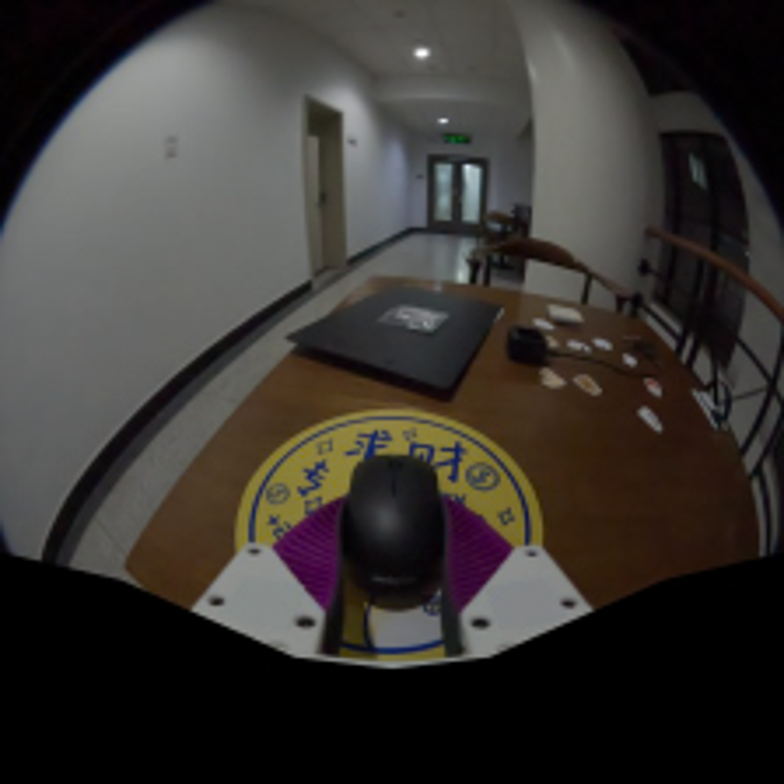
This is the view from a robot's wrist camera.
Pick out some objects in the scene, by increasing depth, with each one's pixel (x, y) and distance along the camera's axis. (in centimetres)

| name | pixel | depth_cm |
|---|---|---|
| round yellow mouse pad | [309, 470] | 23.2 |
| small paper sticker | [586, 383] | 33.6 |
| small paper sticker | [547, 376] | 34.9 |
| black laptop | [425, 337] | 39.9 |
| wooden chair | [523, 250] | 114.4 |

